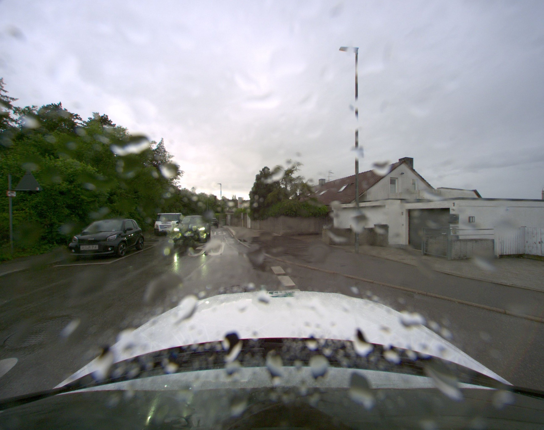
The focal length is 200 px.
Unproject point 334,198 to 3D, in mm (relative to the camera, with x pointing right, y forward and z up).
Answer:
(5798, 20126, 1455)

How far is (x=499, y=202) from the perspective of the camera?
8943mm

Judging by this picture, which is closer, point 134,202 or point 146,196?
point 134,202

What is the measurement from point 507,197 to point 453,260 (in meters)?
5.35

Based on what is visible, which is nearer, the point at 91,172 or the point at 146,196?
the point at 91,172

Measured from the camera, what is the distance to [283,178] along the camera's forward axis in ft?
50.0

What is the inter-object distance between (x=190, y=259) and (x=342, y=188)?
1616 cm

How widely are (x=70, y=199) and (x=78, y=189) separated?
2.04 feet

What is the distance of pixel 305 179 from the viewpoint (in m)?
16.7

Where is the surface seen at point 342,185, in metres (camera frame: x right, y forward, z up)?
(7.61, 23.33, 3.15)

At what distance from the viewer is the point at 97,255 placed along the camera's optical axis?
25.1ft

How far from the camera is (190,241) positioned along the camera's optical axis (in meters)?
12.0

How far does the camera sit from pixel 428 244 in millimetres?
8199

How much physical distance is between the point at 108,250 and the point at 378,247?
11699 millimetres

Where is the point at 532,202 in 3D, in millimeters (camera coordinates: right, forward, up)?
(11790, 9357, 514)

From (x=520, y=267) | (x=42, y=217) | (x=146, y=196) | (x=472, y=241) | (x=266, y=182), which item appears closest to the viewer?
(x=520, y=267)

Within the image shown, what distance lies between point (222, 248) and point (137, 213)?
1341 cm

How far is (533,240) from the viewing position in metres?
7.34

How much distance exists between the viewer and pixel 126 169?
18807 millimetres

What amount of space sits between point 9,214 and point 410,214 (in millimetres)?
17859

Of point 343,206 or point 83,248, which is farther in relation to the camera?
point 343,206

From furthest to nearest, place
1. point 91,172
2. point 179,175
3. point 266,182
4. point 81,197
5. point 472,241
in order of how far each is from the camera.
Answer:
point 179,175
point 266,182
point 91,172
point 81,197
point 472,241

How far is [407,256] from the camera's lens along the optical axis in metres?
7.27
